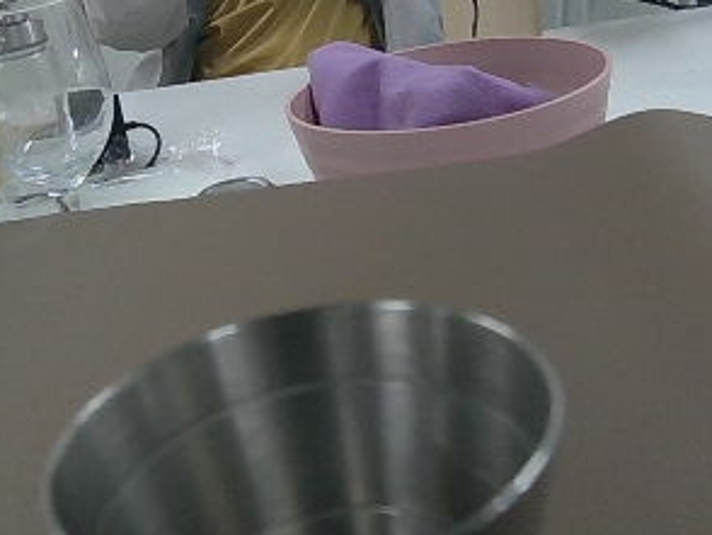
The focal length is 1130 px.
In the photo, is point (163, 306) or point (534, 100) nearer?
point (163, 306)

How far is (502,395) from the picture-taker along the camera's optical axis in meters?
0.115

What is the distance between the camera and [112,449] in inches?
4.52

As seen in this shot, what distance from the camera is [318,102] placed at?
701 mm

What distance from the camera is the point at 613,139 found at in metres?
0.500

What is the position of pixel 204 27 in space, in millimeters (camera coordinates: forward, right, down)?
(1492, -204, -322)

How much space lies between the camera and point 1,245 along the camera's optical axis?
1.678 ft

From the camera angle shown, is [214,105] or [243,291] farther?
[214,105]

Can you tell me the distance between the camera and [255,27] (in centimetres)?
144.9

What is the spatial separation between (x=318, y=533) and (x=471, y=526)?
45 millimetres

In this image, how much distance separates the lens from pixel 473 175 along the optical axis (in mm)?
495

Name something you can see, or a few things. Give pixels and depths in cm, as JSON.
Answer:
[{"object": "steel jigger", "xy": [311, 519], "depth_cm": 13.0}]

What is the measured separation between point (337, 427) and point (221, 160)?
803mm

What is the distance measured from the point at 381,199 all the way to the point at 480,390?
37.0cm

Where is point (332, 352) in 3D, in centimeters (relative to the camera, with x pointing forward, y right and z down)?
(12.7, -0.3, 0.9)

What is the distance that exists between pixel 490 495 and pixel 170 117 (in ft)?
3.306

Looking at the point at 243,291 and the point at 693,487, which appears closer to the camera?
the point at 693,487

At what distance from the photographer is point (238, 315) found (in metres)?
0.404
